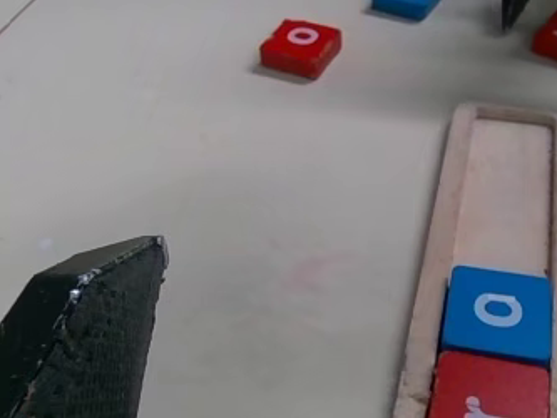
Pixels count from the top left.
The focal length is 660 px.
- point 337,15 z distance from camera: 34 cm
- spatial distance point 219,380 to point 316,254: 6 cm
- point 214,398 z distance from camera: 19 cm
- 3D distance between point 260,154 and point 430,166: 7 cm
